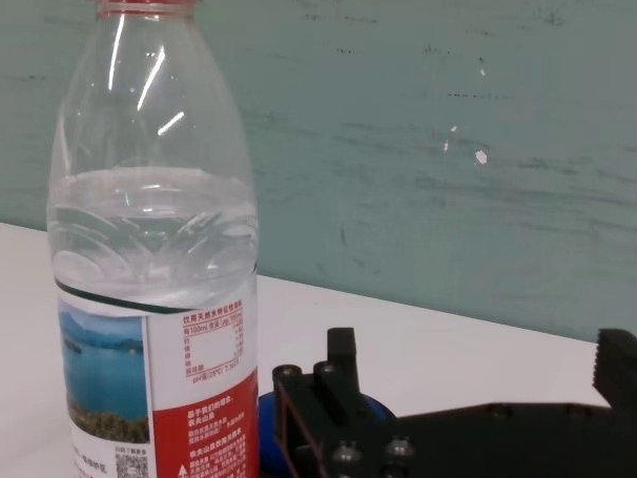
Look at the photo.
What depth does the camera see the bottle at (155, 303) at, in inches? Around 7.1 inches
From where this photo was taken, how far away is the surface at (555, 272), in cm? Around 45.3 centimetres
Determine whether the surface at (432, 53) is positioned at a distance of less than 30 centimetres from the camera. No
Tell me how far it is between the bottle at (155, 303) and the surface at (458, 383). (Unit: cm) Around 26.0 centimetres
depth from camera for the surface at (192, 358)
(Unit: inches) Around 7.4 inches
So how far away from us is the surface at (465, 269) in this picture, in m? Around 0.483 metres
